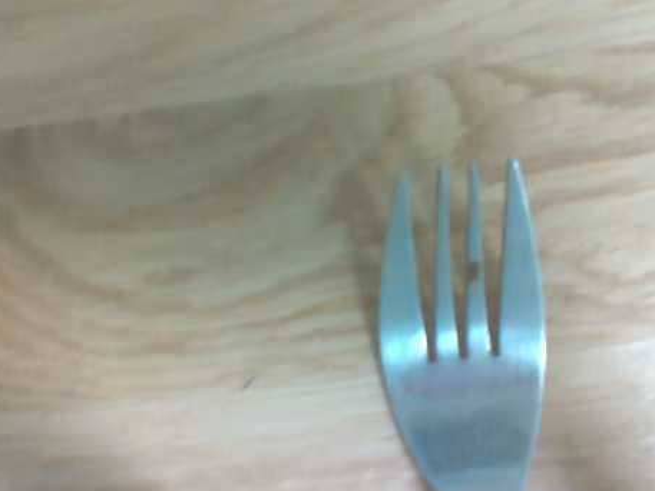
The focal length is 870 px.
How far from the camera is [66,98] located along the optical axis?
0.506 feet

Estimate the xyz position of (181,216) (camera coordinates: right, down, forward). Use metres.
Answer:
(-0.026, -0.005, 0.155)

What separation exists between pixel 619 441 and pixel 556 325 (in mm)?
23

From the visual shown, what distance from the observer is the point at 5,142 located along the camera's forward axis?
15.5 centimetres

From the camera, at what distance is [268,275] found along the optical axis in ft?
0.511

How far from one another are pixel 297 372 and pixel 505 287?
4.0cm

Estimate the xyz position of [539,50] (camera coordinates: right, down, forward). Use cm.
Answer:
(3.7, -3.4, 15.5)

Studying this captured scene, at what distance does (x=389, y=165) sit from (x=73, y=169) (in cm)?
5.7

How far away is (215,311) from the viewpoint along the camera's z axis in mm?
156

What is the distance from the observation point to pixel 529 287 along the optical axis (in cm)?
15.2

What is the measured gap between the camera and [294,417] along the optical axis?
15.7 centimetres

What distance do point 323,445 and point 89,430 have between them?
1.66 inches

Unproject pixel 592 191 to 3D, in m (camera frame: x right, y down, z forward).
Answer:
(0.047, -0.010, 0.156)

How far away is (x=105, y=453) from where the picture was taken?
157 millimetres

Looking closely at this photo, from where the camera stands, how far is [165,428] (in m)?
0.157

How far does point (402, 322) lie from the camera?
153mm

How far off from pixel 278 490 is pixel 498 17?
93mm
